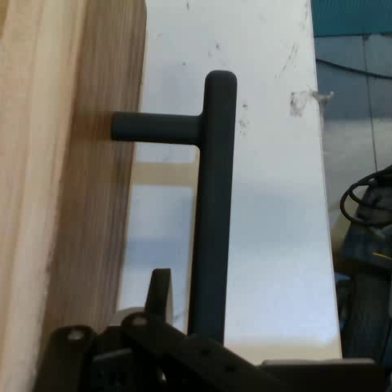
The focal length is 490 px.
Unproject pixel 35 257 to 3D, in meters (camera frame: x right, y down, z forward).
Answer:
(-0.052, 0.020, 0.159)

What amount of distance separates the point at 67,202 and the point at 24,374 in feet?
0.185

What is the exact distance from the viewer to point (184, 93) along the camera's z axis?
0.982 ft

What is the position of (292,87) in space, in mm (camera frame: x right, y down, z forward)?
(57, -65, 294)

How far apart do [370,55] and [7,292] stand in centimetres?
84.3

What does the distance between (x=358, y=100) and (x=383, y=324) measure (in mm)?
405

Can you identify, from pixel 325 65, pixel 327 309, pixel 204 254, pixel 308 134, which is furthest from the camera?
pixel 325 65

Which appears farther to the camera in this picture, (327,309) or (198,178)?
(327,309)

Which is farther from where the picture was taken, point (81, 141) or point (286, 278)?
point (286, 278)

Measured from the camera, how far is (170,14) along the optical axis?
0.316 meters

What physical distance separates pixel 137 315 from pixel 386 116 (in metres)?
0.794

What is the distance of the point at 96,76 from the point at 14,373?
115 mm

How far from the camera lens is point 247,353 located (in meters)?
0.253

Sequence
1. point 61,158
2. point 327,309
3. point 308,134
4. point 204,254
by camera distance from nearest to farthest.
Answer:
point 61,158 → point 204,254 → point 327,309 → point 308,134

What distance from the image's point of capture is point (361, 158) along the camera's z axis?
81.2 cm

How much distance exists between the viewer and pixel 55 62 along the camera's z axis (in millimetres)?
178

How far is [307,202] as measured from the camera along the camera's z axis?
0.273 meters

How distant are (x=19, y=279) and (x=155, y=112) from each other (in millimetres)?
163

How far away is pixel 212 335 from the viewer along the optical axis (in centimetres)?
18.9

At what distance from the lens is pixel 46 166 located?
16.7cm

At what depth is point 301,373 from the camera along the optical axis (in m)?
0.107

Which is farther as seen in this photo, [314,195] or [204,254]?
[314,195]

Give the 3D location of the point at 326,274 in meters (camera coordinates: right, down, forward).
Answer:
(0.068, 0.041, 0.262)
